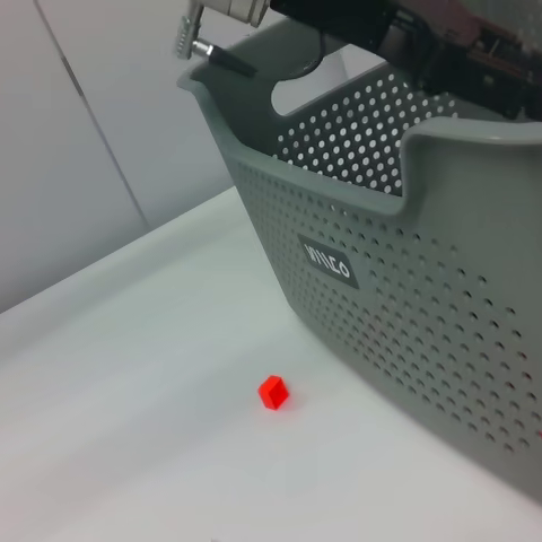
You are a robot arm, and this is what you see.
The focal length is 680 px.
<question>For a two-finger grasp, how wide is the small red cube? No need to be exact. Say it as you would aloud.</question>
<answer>eighteen millimetres</answer>
